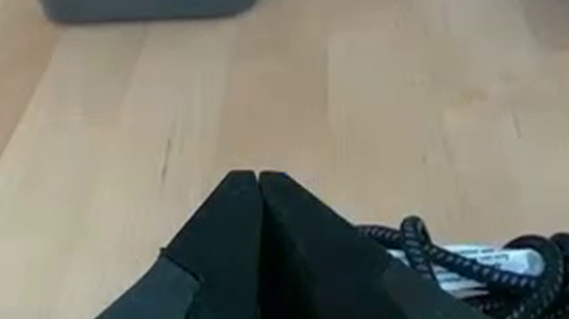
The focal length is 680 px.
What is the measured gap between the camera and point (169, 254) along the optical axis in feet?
0.247

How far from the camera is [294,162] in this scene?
0.281 metres

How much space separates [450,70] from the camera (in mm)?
320

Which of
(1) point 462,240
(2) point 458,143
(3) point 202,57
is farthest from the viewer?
(3) point 202,57

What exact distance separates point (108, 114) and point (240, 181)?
0.221 metres

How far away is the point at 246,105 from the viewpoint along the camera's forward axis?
12.08 inches

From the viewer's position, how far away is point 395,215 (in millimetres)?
259

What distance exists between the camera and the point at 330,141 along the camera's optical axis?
289 millimetres

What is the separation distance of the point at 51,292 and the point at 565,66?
23.9cm

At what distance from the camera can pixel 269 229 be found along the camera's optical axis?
0.286ft

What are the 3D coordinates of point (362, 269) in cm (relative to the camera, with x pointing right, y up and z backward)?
(0.8, -1.1, -7.3)

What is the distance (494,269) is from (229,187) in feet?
0.454

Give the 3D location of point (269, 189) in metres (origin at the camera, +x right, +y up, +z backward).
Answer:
(-0.002, -0.004, -0.096)

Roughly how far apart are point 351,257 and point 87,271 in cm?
18.8

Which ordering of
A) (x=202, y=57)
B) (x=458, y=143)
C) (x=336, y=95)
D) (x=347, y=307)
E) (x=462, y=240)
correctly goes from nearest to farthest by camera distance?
(x=347, y=307) → (x=462, y=240) → (x=458, y=143) → (x=336, y=95) → (x=202, y=57)

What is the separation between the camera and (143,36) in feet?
1.147

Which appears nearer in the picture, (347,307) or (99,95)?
(347,307)

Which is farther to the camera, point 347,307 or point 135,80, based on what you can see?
point 135,80

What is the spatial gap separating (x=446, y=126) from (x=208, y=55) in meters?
0.119

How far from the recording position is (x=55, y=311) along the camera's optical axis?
23.3cm

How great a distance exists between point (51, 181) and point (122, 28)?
11.4 cm

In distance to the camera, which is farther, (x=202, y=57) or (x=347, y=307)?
(x=202, y=57)

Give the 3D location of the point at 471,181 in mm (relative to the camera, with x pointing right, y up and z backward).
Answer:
(69, -7, -270)
